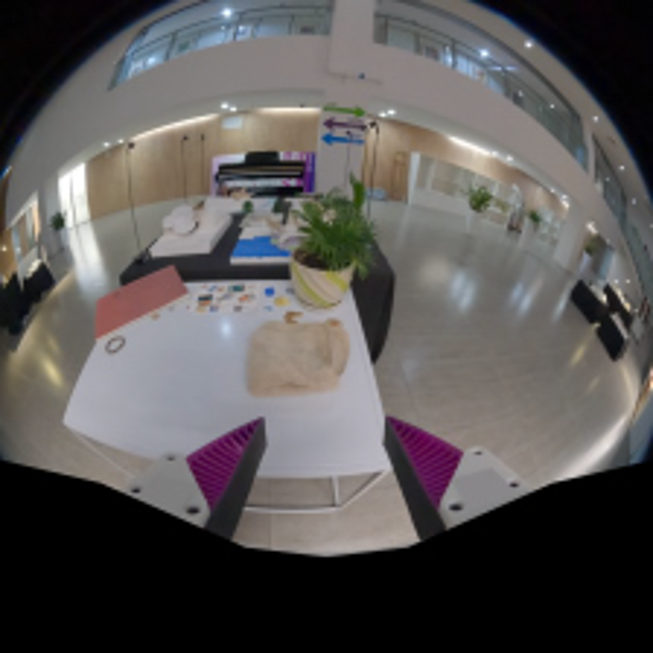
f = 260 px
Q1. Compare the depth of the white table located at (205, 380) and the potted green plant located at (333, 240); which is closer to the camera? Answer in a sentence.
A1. The white table located at (205, 380) and the potted green plant located at (333, 240) differ in depth, and the closer of them is the white table.

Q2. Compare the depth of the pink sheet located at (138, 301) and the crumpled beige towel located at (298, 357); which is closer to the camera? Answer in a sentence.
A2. The pink sheet located at (138, 301) and the crumpled beige towel located at (298, 357) differ in depth, and the closer of them is the crumpled beige towel.

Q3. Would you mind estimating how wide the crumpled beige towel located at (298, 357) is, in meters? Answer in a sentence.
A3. From the image, the width of the crumpled beige towel located at (298, 357) is estimated at 0.23 m.

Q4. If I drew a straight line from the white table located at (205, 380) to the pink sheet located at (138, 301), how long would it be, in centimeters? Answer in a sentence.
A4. The distance from the white table located at (205, 380) to the pink sheet located at (138, 301) is 45 cm.

